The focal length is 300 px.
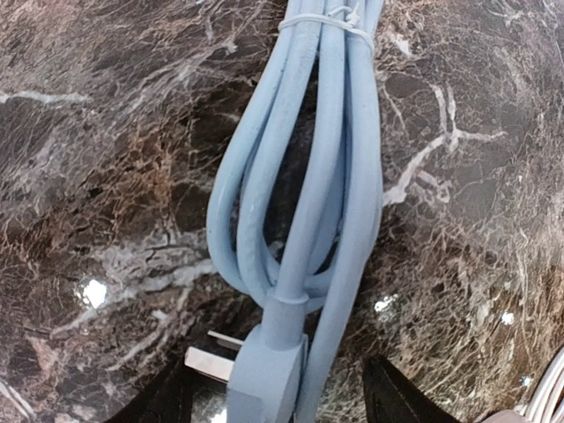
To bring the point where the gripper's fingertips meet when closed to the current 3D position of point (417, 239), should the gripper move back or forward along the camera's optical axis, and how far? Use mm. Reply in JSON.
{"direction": "forward", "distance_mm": 22}

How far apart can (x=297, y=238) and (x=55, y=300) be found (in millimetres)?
90

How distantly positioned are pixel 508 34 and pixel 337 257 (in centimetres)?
20.0

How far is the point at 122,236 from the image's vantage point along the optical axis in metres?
0.093

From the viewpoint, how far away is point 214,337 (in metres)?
0.099

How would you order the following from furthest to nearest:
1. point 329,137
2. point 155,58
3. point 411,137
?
point 411,137 > point 155,58 > point 329,137

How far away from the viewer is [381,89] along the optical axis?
11.2 cm

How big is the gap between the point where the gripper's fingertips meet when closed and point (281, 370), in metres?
0.025

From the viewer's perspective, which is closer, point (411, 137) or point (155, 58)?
point (155, 58)

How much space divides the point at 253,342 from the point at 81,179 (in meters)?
0.078

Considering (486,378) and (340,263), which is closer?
(340,263)

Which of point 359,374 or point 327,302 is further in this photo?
point 359,374

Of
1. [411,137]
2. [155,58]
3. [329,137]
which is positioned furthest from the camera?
[411,137]

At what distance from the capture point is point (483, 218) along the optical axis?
0.123 m

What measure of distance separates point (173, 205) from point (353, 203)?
0.058 m

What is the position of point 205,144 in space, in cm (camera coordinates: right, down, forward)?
(-2.3, -2.3, 9.9)

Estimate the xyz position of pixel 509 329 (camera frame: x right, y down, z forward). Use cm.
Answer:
(13.7, 6.8, 13.0)

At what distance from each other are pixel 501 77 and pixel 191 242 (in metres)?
0.187

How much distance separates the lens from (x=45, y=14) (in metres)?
0.084

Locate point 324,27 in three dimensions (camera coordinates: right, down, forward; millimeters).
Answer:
(14, -53, 75)

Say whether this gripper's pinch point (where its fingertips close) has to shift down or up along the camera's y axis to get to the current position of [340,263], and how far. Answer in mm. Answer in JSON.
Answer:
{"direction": "up", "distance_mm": 41}

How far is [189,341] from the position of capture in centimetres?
9.7

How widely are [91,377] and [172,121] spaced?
0.330 ft

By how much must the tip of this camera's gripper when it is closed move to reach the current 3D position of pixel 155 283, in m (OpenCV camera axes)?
(-0.043, -0.030, 0.003)

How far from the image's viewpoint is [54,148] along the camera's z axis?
0.286 ft

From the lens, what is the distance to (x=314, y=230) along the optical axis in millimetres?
75

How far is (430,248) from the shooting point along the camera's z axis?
0.382ft
